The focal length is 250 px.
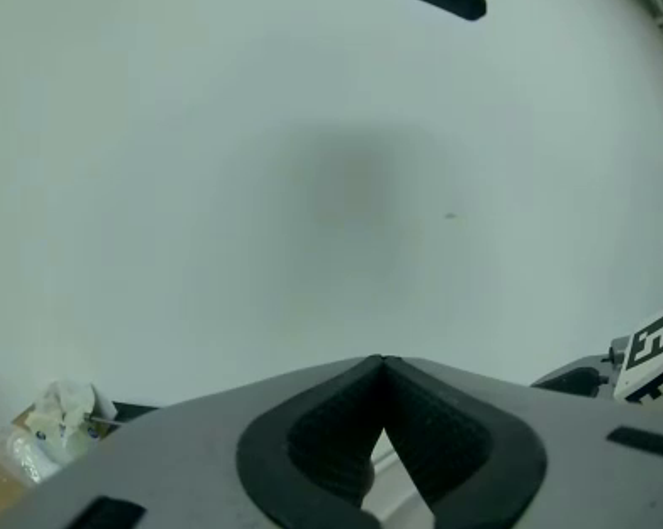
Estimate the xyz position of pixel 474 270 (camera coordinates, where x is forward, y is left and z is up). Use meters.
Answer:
(0.432, -0.269, -0.015)

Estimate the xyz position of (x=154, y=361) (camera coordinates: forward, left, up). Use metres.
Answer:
(0.420, 0.325, -0.179)

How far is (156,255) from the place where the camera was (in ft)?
1.291

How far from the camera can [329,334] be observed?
430 millimetres

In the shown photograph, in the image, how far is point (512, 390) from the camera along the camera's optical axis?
7.1 centimetres

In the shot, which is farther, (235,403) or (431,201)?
(431,201)

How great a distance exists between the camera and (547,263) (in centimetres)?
44.3

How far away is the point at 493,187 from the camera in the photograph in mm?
413

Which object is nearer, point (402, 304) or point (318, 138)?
point (318, 138)

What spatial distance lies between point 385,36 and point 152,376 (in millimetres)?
768

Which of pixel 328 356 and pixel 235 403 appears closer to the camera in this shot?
pixel 235 403

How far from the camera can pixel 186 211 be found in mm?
387

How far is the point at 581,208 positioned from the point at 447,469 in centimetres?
70.1

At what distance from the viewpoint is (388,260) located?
41.9 cm

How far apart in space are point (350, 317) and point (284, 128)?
0.330 metres

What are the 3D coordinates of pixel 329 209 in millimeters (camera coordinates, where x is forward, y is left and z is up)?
(401, 4, 87)

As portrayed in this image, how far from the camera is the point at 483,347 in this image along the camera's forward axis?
0.456 metres

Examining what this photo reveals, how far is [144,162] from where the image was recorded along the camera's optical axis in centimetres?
36.9

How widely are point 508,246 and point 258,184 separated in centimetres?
47.9

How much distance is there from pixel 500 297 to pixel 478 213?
0.593 feet

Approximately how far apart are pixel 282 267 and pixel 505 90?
1.887 ft
